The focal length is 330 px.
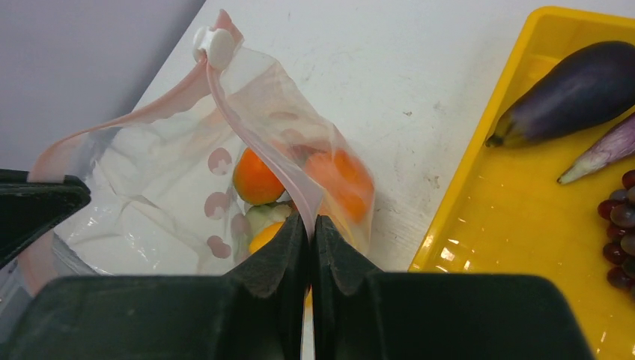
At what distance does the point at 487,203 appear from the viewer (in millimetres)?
359

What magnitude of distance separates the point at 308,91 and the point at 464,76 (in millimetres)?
212

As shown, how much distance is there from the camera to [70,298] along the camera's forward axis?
31mm

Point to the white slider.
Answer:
[214, 43]

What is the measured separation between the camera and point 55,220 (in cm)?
17.1

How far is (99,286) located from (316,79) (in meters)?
0.476

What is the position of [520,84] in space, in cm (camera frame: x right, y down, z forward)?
(24.5, -11.3, 38.4)

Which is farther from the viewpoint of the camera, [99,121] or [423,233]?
[99,121]

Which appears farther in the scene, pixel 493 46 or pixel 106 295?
pixel 493 46

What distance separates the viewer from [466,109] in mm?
399

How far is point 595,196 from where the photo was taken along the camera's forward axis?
0.328 metres

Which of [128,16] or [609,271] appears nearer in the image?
[609,271]

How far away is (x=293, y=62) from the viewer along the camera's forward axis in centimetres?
50.4

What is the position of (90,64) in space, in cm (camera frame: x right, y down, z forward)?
(-36.6, -18.8, 52.5)

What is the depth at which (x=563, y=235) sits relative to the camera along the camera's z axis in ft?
1.075

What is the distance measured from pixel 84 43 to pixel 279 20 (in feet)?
1.015

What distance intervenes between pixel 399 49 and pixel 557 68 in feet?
0.635

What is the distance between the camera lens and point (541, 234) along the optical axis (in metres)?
0.334
